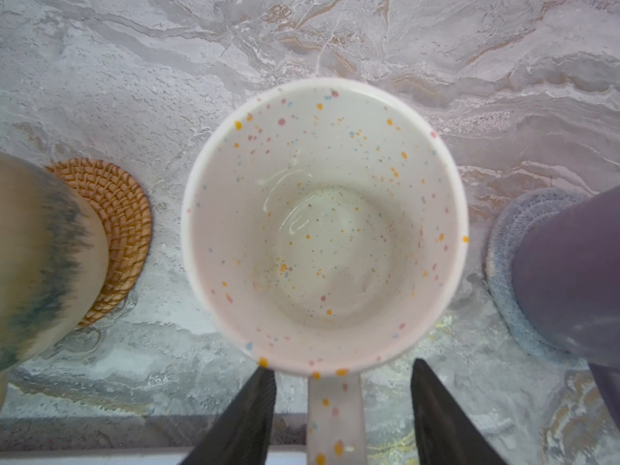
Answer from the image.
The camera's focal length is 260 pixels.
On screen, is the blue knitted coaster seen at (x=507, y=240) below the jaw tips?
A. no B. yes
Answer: A. no
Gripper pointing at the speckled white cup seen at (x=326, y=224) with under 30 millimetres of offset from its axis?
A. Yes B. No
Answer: A. Yes
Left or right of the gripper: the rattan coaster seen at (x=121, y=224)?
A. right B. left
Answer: B. left
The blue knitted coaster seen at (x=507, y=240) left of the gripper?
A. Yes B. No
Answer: B. No
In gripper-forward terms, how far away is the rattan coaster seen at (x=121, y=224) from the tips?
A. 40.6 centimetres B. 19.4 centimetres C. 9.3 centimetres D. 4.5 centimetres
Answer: C. 9.3 centimetres
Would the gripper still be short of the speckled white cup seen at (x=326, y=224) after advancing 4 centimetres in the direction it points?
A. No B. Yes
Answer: B. Yes
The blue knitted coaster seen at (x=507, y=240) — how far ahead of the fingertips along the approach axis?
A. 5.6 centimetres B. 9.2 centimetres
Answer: B. 9.2 centimetres
